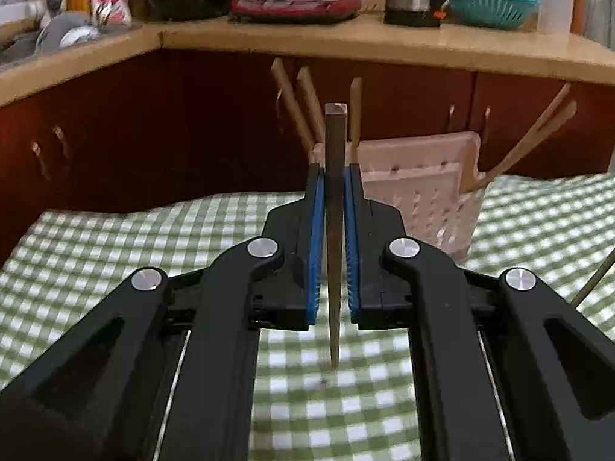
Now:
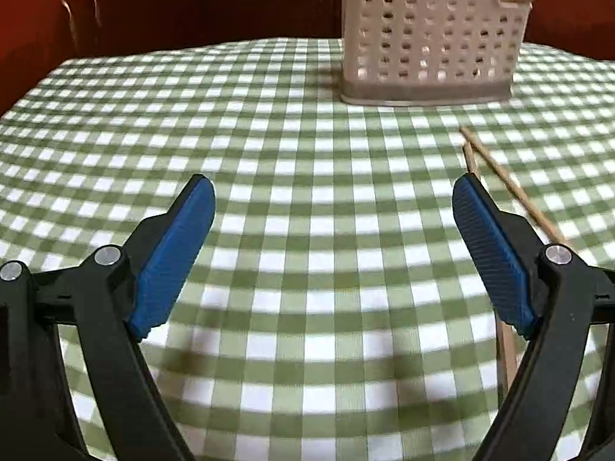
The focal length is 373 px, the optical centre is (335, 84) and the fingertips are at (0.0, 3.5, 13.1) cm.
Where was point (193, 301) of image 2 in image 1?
out of view
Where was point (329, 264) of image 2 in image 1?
out of view
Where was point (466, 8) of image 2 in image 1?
[428, 207]
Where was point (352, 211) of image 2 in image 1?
[343, 422]
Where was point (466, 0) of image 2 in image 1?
[428, 200]
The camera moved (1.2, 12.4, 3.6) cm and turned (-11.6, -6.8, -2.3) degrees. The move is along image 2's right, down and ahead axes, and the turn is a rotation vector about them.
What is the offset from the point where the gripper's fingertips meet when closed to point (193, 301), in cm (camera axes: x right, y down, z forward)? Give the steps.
Match in image 1: out of view, so can't triangulate
Depth by eye ≈ 17.1 cm
Right of the camera ≈ -7.9 cm
Down from the camera ≈ 12.1 cm
From the fingertips = (right, down, depth) - fingertips = (-7.9, 12.1, 17.1) - (0.0, 3.5, 13.1) = (-7.9, 8.6, 4.0) cm
Between the fingers? no
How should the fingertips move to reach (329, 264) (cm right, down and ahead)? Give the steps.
Match in image 1: out of view, so can't triangulate
Depth by eye ≈ 20.2 cm
Right of the camera ≈ -0.4 cm
Down from the camera ≈ 10.7 cm
From the fingertips = (right, down, depth) - fingertips = (-0.4, 10.7, 20.2) - (0.0, 3.5, 13.1) = (-0.4, 7.2, 7.1) cm
Between the fingers? no
